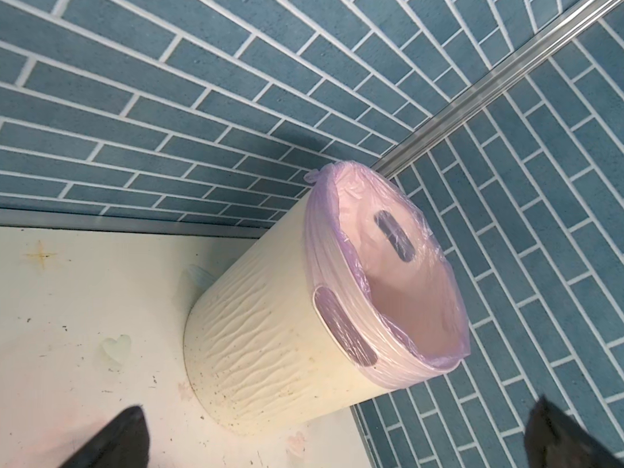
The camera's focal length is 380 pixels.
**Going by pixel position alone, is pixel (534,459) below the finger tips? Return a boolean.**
True

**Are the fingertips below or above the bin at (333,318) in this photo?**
Below

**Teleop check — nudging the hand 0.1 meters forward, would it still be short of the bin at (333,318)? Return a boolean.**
True

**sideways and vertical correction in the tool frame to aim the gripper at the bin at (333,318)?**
0.001 meters to the right, 0.187 meters down

